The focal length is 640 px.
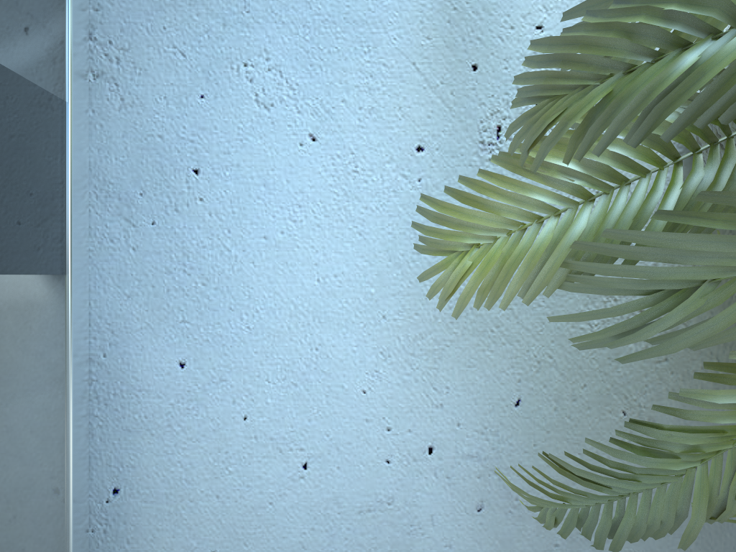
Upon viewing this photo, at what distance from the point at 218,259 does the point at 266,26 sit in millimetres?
365

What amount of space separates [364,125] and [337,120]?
43mm

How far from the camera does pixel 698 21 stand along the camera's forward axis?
38 centimetres

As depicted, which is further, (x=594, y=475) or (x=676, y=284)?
(x=594, y=475)

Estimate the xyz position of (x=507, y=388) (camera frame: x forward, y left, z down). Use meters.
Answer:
(0.98, -0.21, 0.17)

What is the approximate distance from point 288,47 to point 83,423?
65cm

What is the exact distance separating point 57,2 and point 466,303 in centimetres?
71

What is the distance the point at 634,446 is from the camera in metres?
0.60

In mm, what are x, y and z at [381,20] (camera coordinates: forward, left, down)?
(979, -20, -392)

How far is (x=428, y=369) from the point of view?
3.21 feet

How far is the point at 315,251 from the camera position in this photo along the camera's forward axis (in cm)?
98

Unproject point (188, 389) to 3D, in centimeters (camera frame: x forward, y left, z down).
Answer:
(98, 28, 17)

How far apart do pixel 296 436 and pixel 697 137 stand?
729mm

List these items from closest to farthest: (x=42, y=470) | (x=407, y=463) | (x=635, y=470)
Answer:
1. (x=635, y=470)
2. (x=42, y=470)
3. (x=407, y=463)

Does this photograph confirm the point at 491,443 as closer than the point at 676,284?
No

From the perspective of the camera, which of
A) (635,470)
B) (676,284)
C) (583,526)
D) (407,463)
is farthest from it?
(407,463)

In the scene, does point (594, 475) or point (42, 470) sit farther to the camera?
point (42, 470)

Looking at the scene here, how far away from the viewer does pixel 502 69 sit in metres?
0.98

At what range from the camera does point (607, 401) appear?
98 cm

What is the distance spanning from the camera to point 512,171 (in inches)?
23.0

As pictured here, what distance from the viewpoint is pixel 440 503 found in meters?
0.98

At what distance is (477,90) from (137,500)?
818mm

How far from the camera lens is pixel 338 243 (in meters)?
0.98
